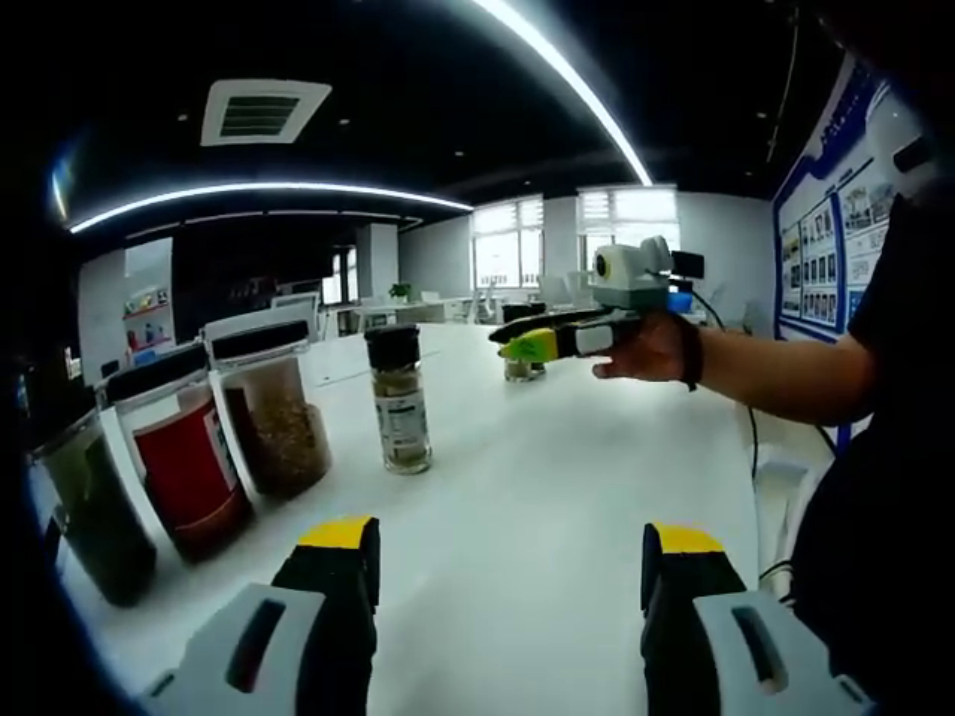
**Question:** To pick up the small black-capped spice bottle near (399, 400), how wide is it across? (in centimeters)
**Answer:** 3.4 centimeters

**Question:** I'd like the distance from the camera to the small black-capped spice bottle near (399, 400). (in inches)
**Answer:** 8.2 inches

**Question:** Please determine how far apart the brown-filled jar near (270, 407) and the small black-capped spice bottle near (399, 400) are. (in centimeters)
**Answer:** 9.4 centimeters

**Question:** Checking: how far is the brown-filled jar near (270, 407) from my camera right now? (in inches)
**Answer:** 6.8 inches

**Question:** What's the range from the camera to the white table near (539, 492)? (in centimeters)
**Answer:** 20.0 centimeters

